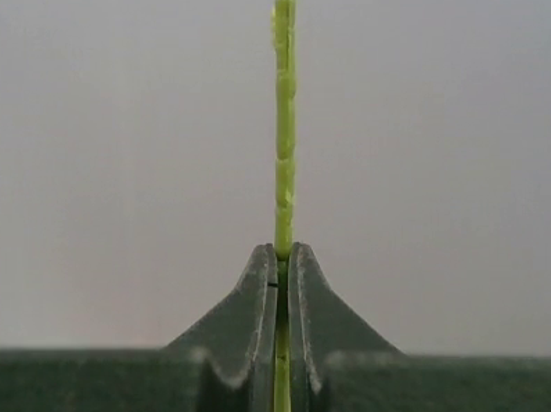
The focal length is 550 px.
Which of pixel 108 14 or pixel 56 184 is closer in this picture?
pixel 108 14

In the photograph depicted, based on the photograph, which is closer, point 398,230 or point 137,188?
point 398,230

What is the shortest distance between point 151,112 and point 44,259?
30.3 cm

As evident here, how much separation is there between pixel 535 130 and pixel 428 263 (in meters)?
0.19

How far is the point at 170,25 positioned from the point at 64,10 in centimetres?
13.7

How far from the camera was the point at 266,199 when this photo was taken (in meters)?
0.66

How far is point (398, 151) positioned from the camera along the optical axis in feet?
1.93

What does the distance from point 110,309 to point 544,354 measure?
0.58 metres

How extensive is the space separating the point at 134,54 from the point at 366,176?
303 mm

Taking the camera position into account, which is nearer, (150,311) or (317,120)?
(317,120)

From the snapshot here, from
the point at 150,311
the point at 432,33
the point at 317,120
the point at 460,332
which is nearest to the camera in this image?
the point at 432,33

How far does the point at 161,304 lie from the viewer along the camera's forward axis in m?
0.77

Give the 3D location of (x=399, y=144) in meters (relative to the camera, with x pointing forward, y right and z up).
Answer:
(0.585, 0.134, 0.067)

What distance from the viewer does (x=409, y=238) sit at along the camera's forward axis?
2.051ft

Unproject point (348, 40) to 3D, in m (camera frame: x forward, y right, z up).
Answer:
(0.555, 0.075, 0.171)

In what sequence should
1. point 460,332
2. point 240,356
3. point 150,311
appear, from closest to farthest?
1. point 240,356
2. point 460,332
3. point 150,311

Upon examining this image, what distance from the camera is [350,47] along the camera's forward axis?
55.7cm

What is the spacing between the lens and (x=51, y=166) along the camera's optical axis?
731mm

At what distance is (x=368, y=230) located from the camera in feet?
2.09

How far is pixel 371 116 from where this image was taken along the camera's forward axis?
58.1 centimetres

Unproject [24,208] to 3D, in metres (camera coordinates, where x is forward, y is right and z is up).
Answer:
(0.774, -0.355, -0.003)

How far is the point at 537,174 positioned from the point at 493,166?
0.147ft

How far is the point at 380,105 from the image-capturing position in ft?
1.88
